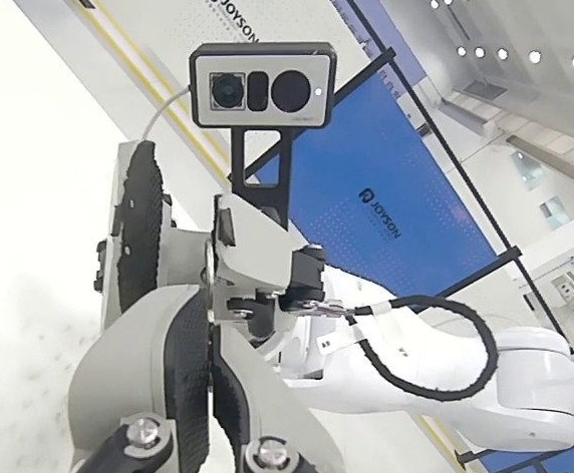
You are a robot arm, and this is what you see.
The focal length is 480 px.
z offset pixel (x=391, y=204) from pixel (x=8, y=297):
9.3 feet
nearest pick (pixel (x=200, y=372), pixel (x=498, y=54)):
Pixel (x=200, y=372)
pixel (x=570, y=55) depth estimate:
22.3 feet
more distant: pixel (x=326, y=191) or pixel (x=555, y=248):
Pixel (x=555, y=248)
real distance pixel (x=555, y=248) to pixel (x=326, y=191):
12.6 feet
